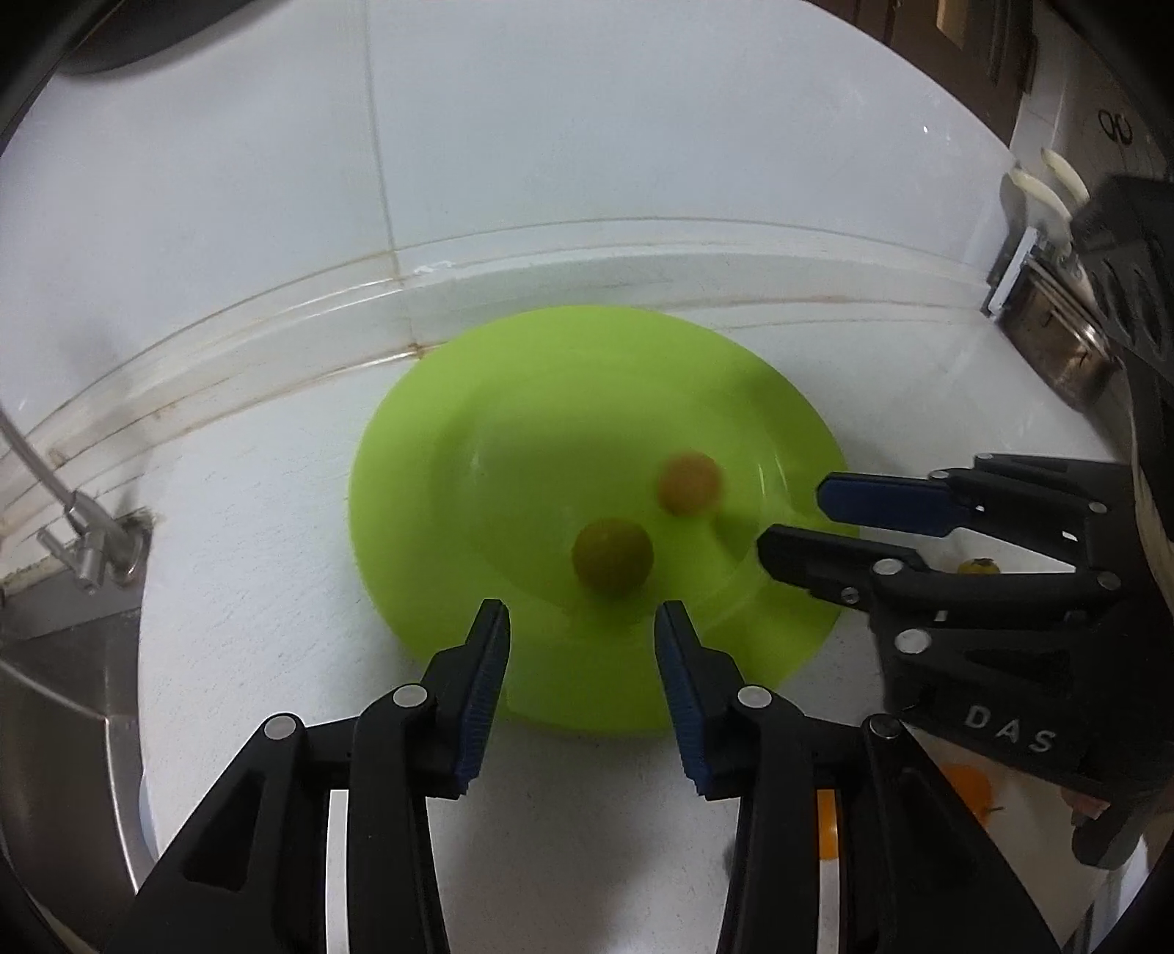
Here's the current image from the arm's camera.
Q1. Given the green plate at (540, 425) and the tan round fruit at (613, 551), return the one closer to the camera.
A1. the tan round fruit

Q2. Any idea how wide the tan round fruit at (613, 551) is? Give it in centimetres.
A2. around 2.9cm

